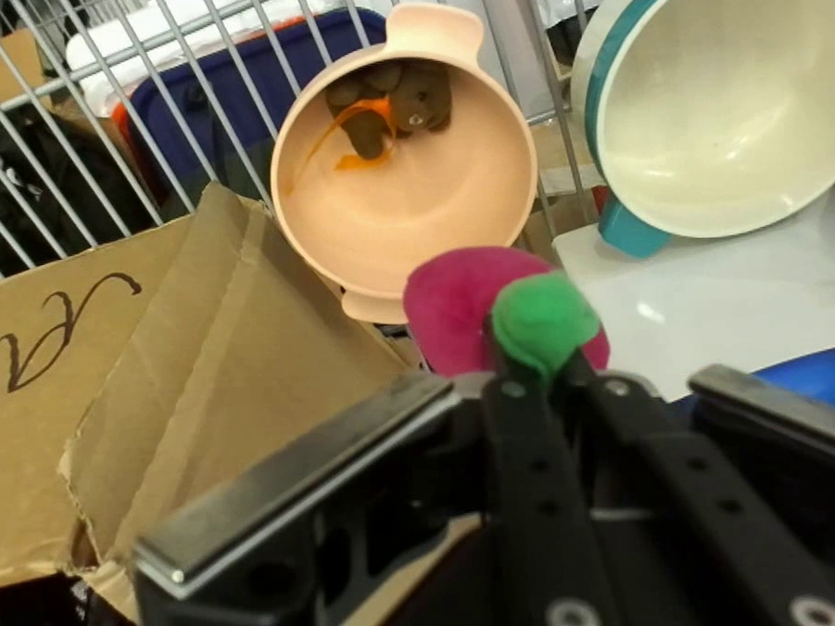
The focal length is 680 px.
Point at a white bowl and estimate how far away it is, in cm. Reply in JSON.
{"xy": [748, 89], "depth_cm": 33.4}
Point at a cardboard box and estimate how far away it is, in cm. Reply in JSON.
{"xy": [218, 385], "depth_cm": 26.4}
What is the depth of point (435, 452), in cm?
11.9
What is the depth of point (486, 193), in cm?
33.4
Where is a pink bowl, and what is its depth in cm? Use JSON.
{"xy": [423, 209], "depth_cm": 35.6}
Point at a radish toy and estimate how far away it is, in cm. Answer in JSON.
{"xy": [473, 307], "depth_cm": 17.8}
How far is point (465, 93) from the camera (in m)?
0.31
